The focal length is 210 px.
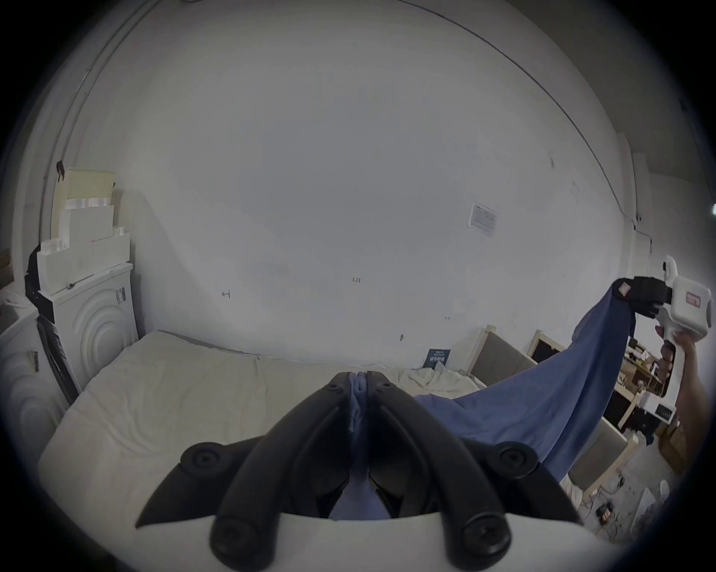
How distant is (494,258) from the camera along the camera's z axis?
1171 mm

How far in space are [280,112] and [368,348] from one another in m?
1.32

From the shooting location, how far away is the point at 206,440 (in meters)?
0.43

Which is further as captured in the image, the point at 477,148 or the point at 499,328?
the point at 499,328

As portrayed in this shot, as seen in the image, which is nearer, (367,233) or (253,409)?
(253,409)

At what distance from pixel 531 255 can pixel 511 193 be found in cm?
50.9

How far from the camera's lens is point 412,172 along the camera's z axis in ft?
3.10

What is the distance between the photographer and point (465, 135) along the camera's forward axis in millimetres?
924

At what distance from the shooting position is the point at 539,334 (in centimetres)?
144.4

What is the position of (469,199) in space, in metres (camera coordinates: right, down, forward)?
(0.634, -0.500, 1.036)

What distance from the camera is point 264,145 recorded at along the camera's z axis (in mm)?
786

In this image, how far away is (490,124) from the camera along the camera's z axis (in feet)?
3.02

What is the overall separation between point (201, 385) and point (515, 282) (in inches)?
75.53

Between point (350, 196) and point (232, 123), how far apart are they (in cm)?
72.9

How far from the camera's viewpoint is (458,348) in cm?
129.8

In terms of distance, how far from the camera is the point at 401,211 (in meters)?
0.99

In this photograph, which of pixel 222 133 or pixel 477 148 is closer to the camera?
pixel 222 133

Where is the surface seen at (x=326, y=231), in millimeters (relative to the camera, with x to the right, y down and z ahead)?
(-147, -259, 955)

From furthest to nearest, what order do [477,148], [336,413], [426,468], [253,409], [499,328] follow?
[499,328]
[477,148]
[253,409]
[336,413]
[426,468]

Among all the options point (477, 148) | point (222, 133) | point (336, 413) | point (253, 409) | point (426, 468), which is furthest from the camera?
point (477, 148)

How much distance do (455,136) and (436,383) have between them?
1395 millimetres

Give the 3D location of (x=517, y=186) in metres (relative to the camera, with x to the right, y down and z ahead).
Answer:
(1.080, -0.685, 1.068)

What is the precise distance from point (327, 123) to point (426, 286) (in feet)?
3.23
